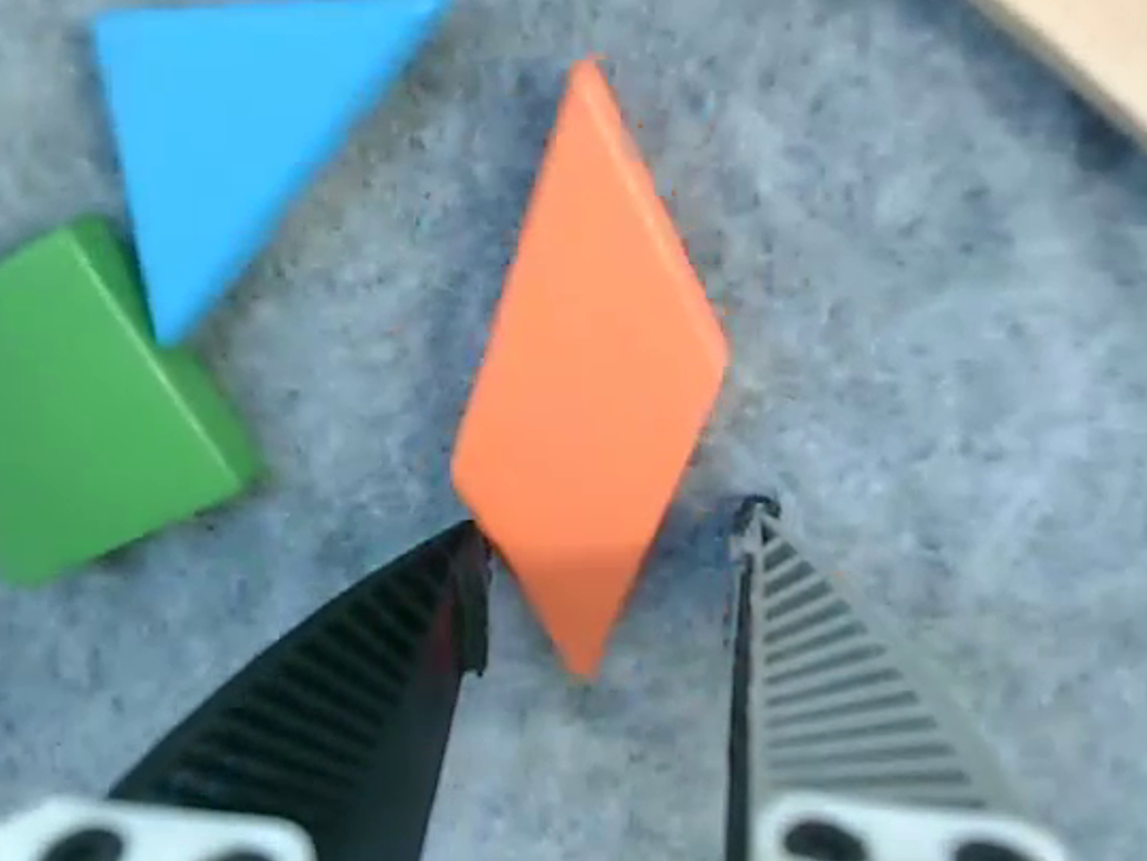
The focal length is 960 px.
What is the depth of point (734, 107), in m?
0.102
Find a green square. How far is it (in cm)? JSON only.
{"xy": [65, 433], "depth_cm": 11.2}
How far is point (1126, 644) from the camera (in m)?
0.126
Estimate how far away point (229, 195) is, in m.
0.099
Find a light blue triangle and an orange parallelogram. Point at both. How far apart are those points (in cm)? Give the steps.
Light blue triangle: at (235, 96), depth ≈ 9.6 cm
Orange parallelogram: at (606, 356), depth ≈ 10.4 cm
Gap across the image ≈ 4.5 cm
Depth gap = 10.4 − 9.6 = 0.8 cm
Distance = √(gap across the image² + depth gap²) = √(4.5² + 0.8²) = 4.6 cm
